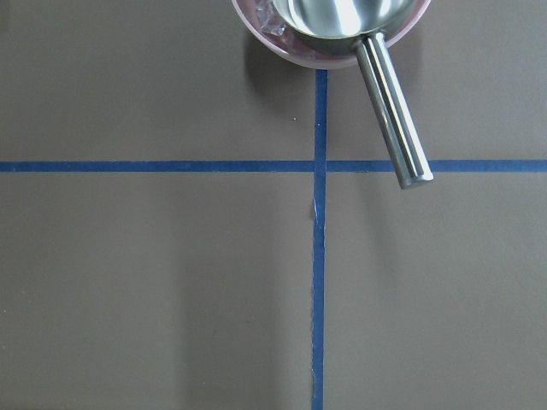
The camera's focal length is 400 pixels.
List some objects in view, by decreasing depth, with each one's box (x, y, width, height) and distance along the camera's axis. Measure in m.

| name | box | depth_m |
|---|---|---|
| clear plastic wrapper | [256, 0, 31, 37] | 0.303 |
| pink bowl | [232, 0, 200, 69] | 0.293 |
| stainless steel ladle | [272, 0, 161, 189] | 0.253 |

